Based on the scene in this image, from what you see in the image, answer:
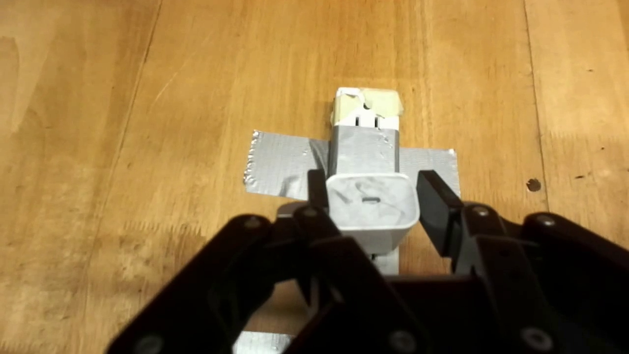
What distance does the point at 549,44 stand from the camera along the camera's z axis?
0.963 feet

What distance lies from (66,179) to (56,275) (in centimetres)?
6.7

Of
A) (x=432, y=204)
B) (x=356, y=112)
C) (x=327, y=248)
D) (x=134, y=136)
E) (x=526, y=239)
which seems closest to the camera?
(x=327, y=248)

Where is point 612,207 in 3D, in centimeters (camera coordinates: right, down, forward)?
(20.5, 2.0, 25.0)

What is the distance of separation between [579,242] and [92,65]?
1.092 feet

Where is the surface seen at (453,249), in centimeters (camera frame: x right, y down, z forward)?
(5.0, 2.6, 13.2)

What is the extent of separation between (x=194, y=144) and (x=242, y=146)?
0.035m

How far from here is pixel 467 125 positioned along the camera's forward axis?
271 millimetres

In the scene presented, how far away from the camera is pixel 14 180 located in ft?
0.847

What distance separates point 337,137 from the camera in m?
0.237

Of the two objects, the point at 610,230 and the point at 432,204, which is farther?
the point at 610,230

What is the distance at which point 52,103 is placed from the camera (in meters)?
0.278

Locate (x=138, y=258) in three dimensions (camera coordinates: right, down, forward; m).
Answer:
(-0.118, 0.053, 0.240)

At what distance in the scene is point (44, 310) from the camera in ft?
0.756

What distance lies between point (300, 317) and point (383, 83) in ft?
0.600

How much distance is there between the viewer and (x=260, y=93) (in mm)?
280

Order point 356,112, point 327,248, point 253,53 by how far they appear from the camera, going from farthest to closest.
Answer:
point 253,53 → point 356,112 → point 327,248

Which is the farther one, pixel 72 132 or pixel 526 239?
pixel 72 132

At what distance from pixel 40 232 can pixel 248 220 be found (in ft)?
0.701

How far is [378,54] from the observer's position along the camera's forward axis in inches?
11.46

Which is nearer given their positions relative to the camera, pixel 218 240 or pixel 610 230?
pixel 218 240

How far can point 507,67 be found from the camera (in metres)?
0.287

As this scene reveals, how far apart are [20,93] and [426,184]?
0.310 meters
